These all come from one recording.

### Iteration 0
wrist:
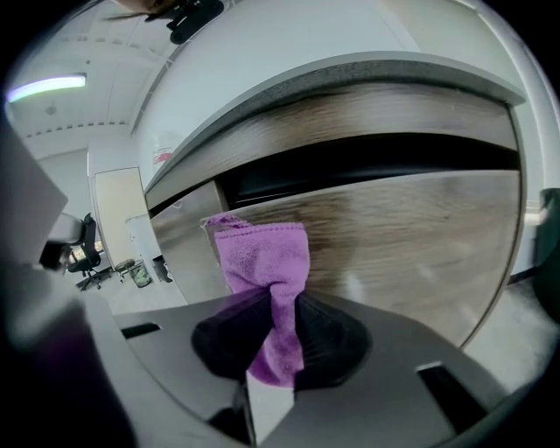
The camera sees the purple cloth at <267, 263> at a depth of 98 mm.
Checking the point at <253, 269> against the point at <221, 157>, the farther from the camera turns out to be the point at <221, 157>.
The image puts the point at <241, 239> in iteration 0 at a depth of 102 mm.

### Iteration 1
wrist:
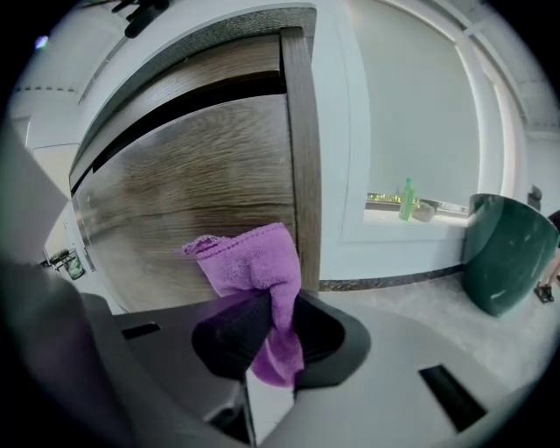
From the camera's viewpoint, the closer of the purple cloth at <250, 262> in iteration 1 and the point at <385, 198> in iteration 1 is the purple cloth at <250, 262> in iteration 1.

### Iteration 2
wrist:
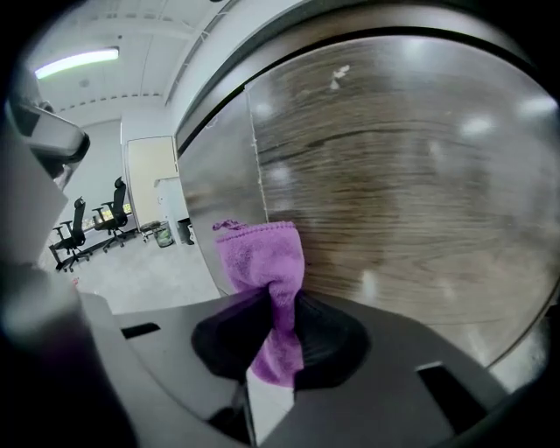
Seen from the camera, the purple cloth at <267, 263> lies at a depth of 94 mm.
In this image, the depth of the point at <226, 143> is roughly 181 mm.
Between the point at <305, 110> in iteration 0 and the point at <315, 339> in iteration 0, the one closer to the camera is the point at <315, 339> in iteration 0.
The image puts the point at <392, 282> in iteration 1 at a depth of 621 mm.
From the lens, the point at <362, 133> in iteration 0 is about 85 mm away.
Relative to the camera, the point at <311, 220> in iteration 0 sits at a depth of 98 mm.
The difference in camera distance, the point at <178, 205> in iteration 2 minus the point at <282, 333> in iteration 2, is 1191 mm.
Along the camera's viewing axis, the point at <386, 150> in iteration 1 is 529 mm out.
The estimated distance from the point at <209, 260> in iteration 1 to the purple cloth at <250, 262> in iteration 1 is 36 mm.
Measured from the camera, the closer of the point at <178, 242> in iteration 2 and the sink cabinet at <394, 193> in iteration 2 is the sink cabinet at <394, 193> in iteration 2.
